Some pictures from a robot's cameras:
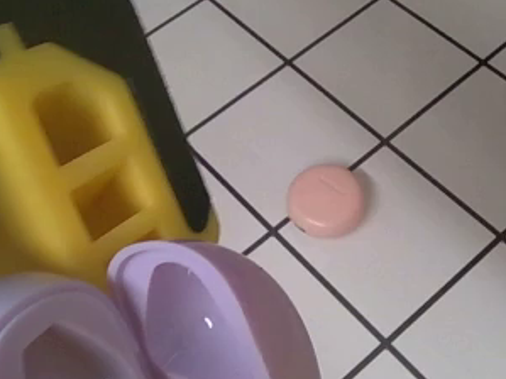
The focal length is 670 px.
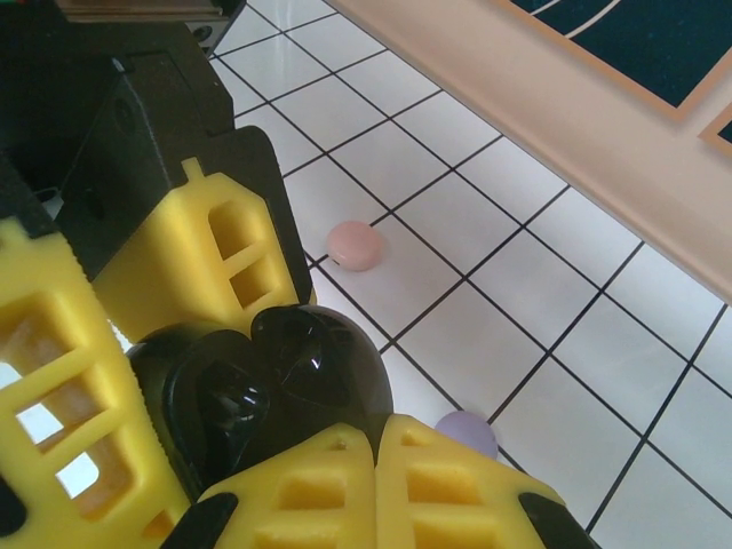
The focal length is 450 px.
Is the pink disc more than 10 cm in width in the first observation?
no
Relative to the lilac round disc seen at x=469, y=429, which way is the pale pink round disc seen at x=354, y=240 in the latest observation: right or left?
left
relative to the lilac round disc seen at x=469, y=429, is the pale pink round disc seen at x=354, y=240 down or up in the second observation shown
up
